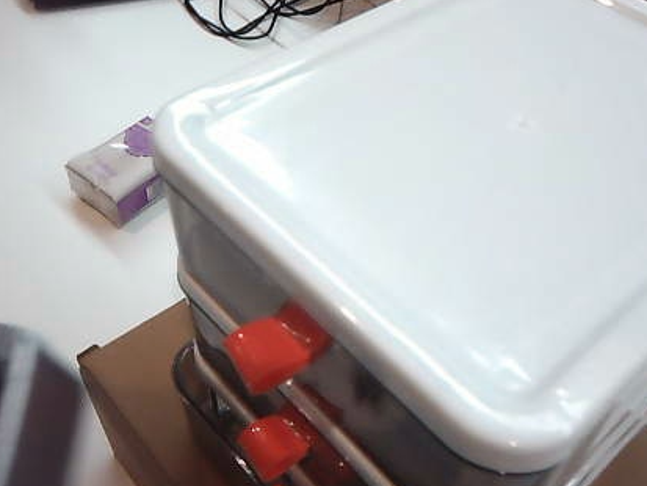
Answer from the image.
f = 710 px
**Question:** Does the gap between the lens and the surface at (x=104, y=398) exceed 7.3 in? (Y/N)
**Answer:** Y

**Question:** Find the depth of the surface at (x=500, y=297).
**Answer:** 6.0 in

**Question:** How far does the surface at (x=500, y=297) sit from the surface at (x=542, y=282)?
**Answer:** 0.4 in

